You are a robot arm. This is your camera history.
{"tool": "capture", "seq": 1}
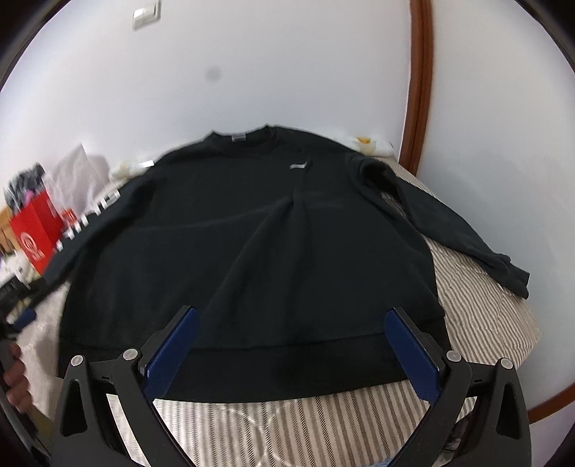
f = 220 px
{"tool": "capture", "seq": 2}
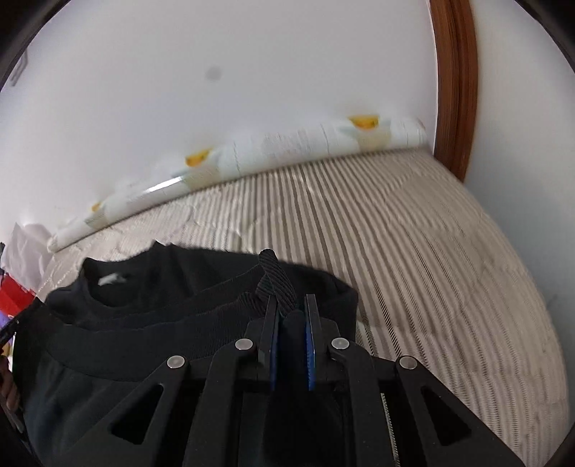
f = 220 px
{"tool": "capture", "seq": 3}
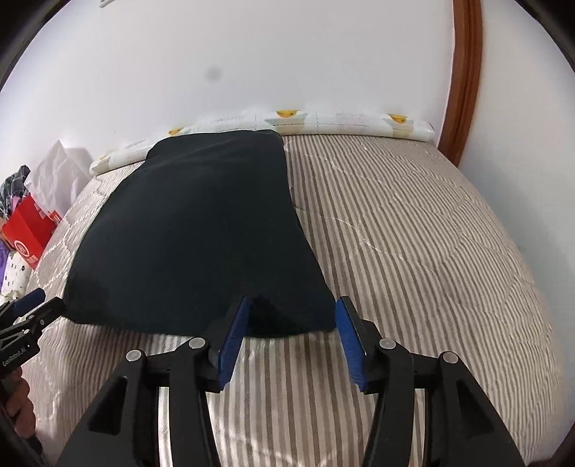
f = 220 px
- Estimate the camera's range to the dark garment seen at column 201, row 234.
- 164 millimeters.
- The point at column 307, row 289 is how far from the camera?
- 146 millimeters.
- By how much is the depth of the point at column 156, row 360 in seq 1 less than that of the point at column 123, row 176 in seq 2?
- 241 millimeters.
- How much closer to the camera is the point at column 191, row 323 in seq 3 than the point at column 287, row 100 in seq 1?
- 387 millimeters.
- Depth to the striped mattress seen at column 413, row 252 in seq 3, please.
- 222 millimeters.
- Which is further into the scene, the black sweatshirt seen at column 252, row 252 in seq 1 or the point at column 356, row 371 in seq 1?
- The black sweatshirt seen at column 252, row 252 in seq 1.
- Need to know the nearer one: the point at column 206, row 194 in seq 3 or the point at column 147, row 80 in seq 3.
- The point at column 206, row 194 in seq 3.
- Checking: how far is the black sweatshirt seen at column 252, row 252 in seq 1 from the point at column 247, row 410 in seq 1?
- 167 millimeters.
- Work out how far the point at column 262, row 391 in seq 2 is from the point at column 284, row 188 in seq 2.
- 231 millimeters.
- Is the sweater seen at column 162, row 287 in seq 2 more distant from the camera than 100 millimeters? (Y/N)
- Y.
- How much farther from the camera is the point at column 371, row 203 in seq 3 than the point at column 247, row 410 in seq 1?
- 138 millimeters.
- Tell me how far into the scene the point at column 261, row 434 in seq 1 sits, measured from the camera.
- 122 millimeters.
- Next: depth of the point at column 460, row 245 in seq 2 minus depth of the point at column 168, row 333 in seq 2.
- 27 millimeters.
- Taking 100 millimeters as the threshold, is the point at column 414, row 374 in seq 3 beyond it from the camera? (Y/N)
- N.
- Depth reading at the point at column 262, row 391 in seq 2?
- 62 millimeters.
